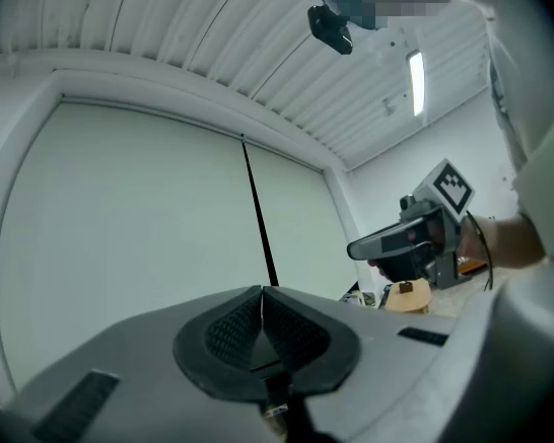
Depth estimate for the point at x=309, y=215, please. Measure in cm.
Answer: approximately 187.8 centimetres
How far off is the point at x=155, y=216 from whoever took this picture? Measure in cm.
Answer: approximately 72.4 centimetres
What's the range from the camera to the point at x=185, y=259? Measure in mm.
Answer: approximately 780 millimetres
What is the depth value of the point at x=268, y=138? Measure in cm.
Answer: approximately 165.1 centimetres
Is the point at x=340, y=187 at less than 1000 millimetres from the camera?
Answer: no
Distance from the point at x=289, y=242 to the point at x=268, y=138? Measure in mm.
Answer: approximately 1217 millimetres
